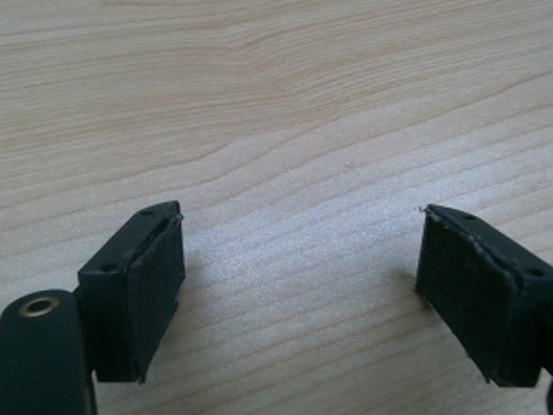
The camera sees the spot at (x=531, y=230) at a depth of 11.6 centimeters.
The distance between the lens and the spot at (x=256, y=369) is 9.4 centimeters.
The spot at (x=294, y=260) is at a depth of 10.9 centimeters.
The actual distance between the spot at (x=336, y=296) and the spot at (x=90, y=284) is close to 6.5 centimeters.
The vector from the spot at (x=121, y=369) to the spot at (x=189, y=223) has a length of 5.4 centimeters.
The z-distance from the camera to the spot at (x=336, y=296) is 10.4 centimeters.
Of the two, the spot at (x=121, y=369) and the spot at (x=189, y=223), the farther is the spot at (x=189, y=223).
